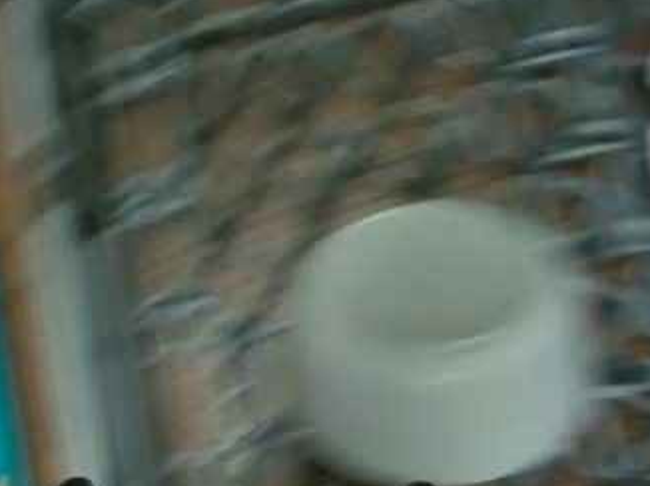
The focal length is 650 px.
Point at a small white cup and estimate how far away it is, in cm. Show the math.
Location: (443, 343)
Opposite edges: (298, 367), (583, 320)
Apparent size = √((583 − 298)² + (367 − 320)²) = 289 px
Physical size ≈ 9.6 cm
Depth = focal length × physical size / apparent size = 650 × 9.6 / 289 = 21.6 cm
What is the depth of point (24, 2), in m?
0.286
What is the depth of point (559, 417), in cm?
21.5
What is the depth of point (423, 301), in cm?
21.8
